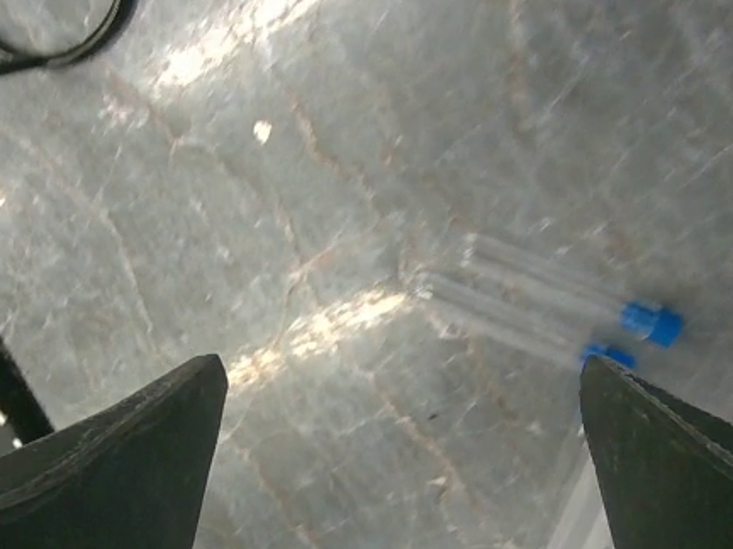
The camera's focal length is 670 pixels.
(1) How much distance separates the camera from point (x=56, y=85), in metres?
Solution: approximately 0.269m
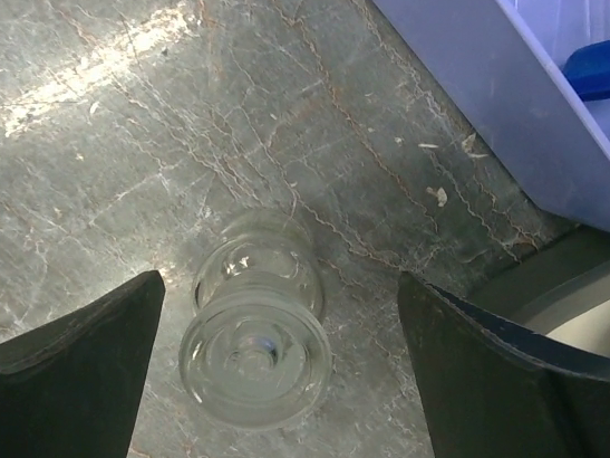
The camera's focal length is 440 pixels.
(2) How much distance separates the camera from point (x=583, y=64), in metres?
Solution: approximately 0.155m
